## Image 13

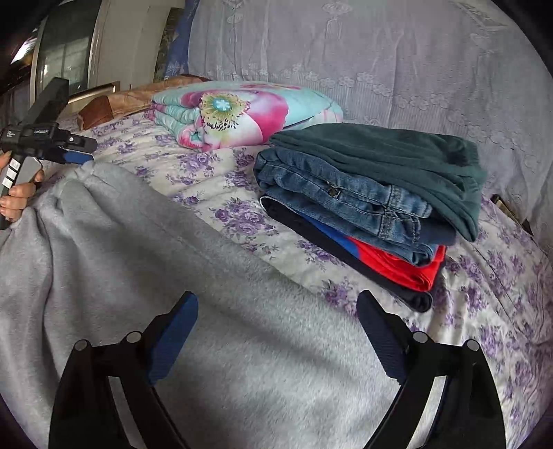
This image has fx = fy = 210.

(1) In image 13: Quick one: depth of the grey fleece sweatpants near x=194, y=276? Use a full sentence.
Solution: The grey fleece sweatpants near x=194, y=276 appear at a camera distance of 6.8in.
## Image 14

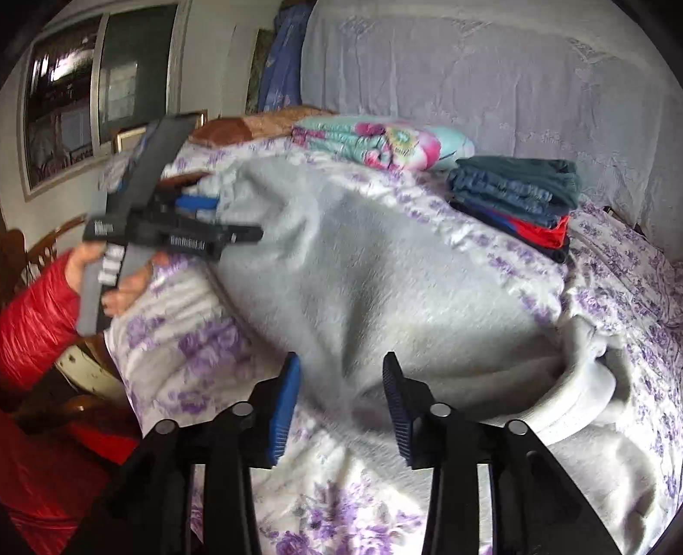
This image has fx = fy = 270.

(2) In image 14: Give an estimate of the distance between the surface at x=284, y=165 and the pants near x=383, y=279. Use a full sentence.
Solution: The vector from the surface at x=284, y=165 to the pants near x=383, y=279 has a length of 8.3in.
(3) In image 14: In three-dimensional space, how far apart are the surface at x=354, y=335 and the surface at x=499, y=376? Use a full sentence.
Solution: Between the surface at x=354, y=335 and the surface at x=499, y=376, the distance is 4.1in.
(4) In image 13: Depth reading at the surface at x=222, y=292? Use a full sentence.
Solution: The range from the camera to the surface at x=222, y=292 is 6.6in.
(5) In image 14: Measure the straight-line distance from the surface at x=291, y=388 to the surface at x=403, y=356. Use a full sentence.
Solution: Measured in 3D, the distance from the surface at x=291, y=388 to the surface at x=403, y=356 is 3.4in.
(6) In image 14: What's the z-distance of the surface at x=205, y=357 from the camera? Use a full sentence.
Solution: The image puts the surface at x=205, y=357 at a depth of 6.2in.
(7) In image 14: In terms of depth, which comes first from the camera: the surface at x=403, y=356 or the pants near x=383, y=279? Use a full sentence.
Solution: In the depth comparison of the surface at x=403, y=356 and the pants near x=383, y=279, the closer one is the surface at x=403, y=356.
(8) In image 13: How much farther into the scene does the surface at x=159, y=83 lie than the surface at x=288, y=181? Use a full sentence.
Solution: The surface at x=159, y=83 sits deeper in the scene than the surface at x=288, y=181, by 14.4in.
